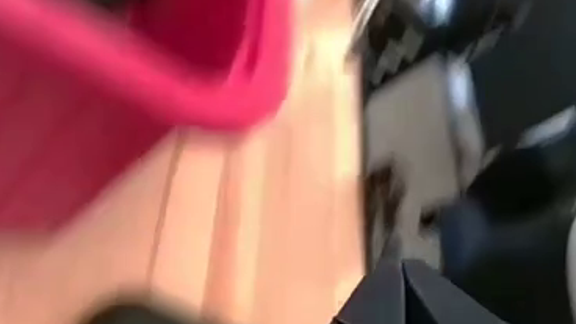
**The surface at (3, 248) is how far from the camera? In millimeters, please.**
Roughly 310 mm.

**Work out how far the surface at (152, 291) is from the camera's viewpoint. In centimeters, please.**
Maybe 36 cm.

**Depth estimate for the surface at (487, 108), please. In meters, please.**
It's about 2.99 m away.

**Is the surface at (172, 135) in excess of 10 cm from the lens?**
yes

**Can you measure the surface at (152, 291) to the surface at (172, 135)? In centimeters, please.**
The distance is about 18 cm.

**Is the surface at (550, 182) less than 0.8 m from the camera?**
no

